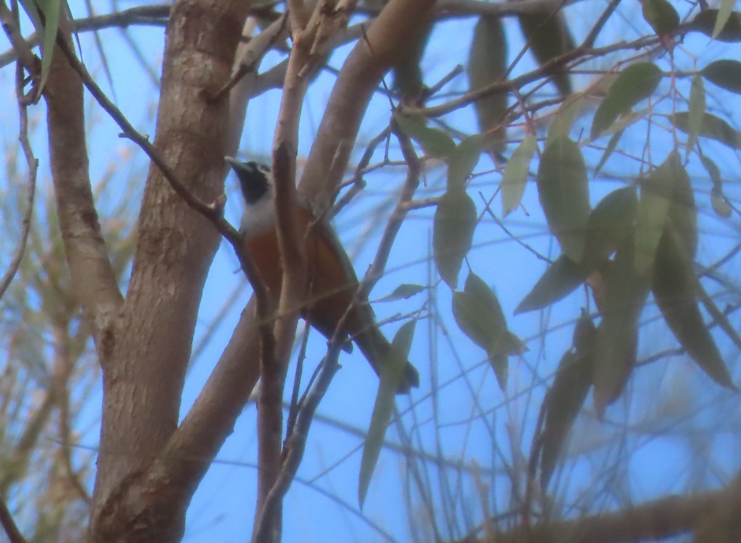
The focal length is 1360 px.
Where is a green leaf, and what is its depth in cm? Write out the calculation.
Pixel: (385, 403)
Opposite edges: (360, 507), (408, 322)
Size in the image = sqrt((408 - 360)**2 + (507 - 322)**2) = 191 px
Real size ~ 10.0 cm
Distance from the camera = focal length * real size / size in the image = 1360 * 10.0 / 191 = 71.2 cm
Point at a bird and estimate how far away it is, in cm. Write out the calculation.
Pixel: (320, 270)
Opposite edges: (225, 159), (407, 392)
Size in the image = sqrt((407 - 225)**2 + (392 - 159)**2) = 296 px
Real size ~ 20.2 cm
Distance from the camera = focal length * real size / size in the image = 1360 * 20.2 / 296 = 92.8 cm
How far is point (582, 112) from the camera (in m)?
0.86
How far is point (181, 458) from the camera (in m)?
0.93
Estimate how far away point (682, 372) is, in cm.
64.1
